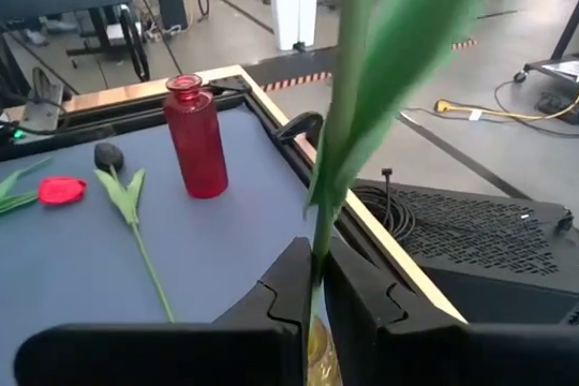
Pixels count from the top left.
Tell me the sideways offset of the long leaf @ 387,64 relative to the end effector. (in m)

right by 0.013 m

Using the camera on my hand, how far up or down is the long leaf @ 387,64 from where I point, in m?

up by 0.056 m

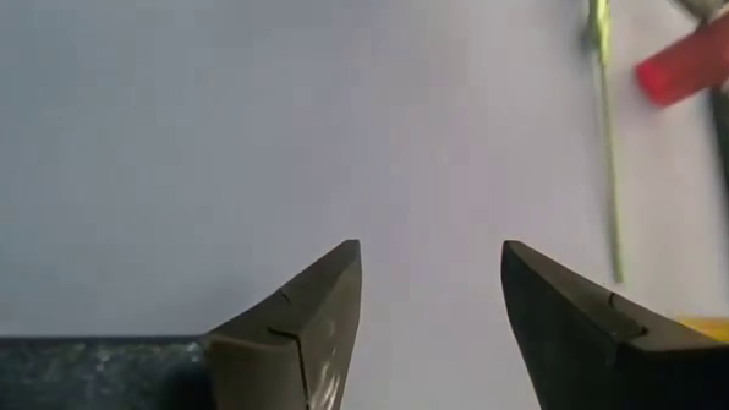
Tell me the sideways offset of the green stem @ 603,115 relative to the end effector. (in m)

right by 0.165 m

